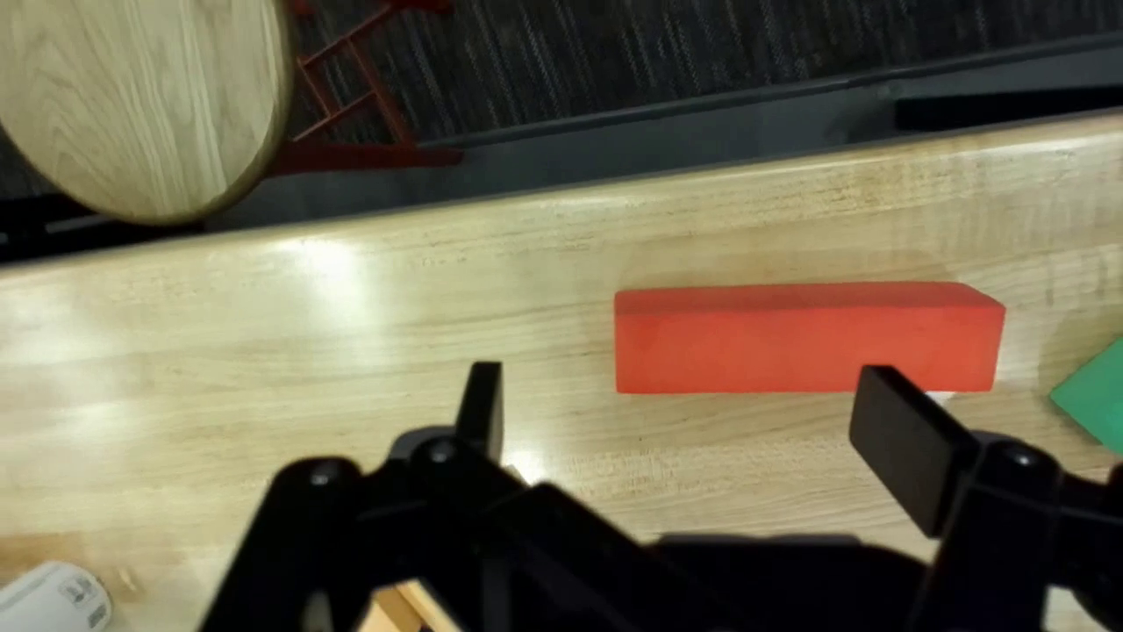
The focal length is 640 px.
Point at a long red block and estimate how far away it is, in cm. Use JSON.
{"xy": [790, 348], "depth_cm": 26.3}
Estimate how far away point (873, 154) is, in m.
0.274
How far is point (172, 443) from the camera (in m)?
0.373
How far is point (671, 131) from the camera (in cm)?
126.4
